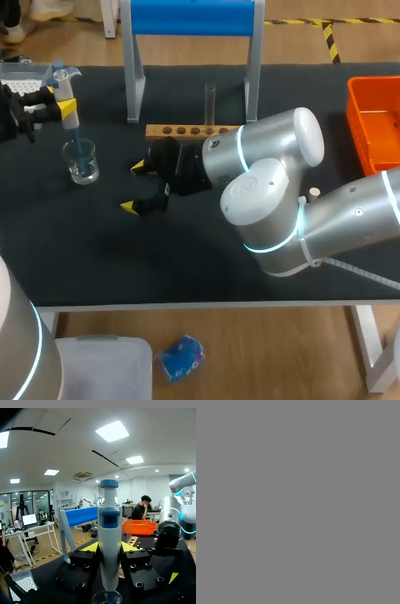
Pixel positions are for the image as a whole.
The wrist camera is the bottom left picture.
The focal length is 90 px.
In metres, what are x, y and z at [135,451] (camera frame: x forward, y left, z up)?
(2.206, -1.146, 1.794)

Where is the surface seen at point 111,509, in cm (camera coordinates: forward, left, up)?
(8.2, -1.3, -0.3)

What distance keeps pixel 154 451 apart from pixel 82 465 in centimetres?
274.7

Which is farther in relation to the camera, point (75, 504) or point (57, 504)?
point (75, 504)

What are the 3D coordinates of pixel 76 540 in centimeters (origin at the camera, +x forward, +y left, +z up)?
(247.4, 69.5, -103.3)

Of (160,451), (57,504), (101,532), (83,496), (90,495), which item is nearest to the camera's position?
(101,532)

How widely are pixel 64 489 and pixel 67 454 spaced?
2.878 metres

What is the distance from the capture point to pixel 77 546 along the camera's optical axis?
2044 mm

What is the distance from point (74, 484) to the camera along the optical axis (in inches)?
211.98

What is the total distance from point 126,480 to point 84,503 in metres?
3.177

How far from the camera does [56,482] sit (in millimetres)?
4482

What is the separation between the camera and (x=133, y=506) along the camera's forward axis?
3962 mm

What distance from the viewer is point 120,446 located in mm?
2046

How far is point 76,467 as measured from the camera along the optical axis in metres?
3.313

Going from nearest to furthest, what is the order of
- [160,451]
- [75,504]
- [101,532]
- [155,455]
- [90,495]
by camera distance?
[101,532] → [160,451] → [155,455] → [75,504] → [90,495]

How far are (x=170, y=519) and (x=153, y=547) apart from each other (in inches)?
10.69

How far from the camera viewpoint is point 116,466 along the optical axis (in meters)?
3.496

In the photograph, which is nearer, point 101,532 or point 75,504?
point 101,532

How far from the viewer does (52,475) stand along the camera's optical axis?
3.711 meters

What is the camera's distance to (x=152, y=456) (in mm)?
2350

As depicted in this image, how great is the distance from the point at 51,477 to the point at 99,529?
186.94 inches

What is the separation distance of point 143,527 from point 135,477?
5190 millimetres
